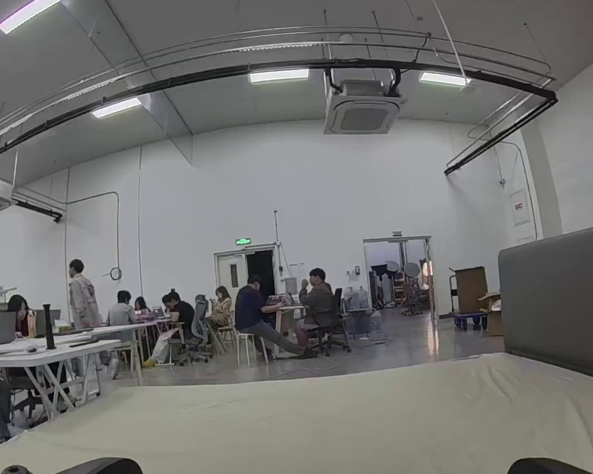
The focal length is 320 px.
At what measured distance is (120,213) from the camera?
24.716ft

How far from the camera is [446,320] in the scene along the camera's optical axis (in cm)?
672.3

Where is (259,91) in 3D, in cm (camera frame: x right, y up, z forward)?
(-83.6, 325.0, 662.3)

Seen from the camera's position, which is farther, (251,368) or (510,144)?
(510,144)

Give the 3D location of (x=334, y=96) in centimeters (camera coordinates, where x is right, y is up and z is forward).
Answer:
(45.6, 184.4, 390.5)

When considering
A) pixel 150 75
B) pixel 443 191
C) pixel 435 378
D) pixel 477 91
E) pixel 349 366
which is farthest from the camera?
pixel 443 191

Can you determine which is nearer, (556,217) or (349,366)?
(349,366)

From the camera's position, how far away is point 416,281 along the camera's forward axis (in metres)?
7.25

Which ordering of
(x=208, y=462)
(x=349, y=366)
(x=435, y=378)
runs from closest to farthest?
(x=208, y=462) → (x=435, y=378) → (x=349, y=366)

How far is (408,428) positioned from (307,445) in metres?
0.26

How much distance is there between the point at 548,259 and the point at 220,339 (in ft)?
17.56

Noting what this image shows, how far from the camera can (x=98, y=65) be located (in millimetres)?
4524

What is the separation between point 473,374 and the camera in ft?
3.27

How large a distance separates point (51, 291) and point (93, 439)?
29.566 feet

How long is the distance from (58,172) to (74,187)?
1015 millimetres

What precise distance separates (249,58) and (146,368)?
5.63m

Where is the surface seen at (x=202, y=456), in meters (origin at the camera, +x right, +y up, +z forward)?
(-0.237, -0.507, 0.605)

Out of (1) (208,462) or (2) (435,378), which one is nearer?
(1) (208,462)

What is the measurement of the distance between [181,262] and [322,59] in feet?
17.93

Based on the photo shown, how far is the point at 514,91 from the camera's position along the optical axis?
594.8 centimetres

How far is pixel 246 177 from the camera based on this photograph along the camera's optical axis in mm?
7667

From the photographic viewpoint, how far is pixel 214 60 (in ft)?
17.47

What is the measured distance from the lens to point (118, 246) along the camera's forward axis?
735.9 centimetres
